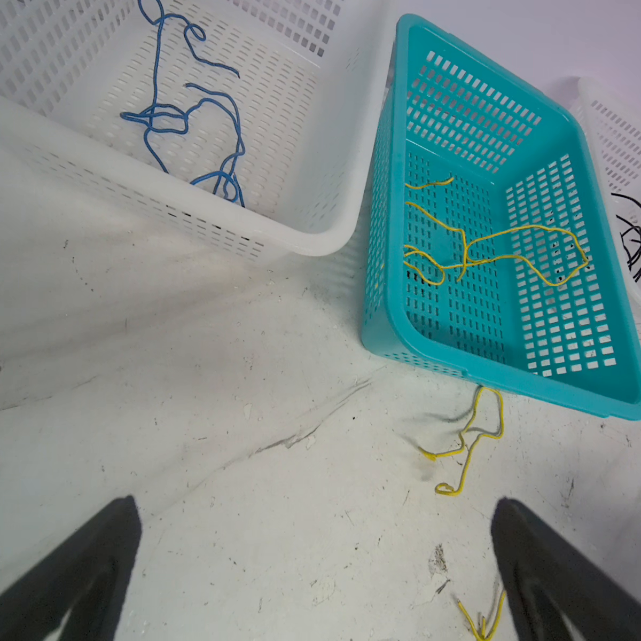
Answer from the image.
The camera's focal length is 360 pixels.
Operator: Pulling the teal basket at pixel (x=523, y=337) to centre it in the picture: is the leading edge its left or right side?
A) right B) left
Robot: B
Operator: Scanning the photo from its left edge to its right, does the centre come before or after the teal basket at pixel (x=523, y=337)?
A) after B) before
Robot: B
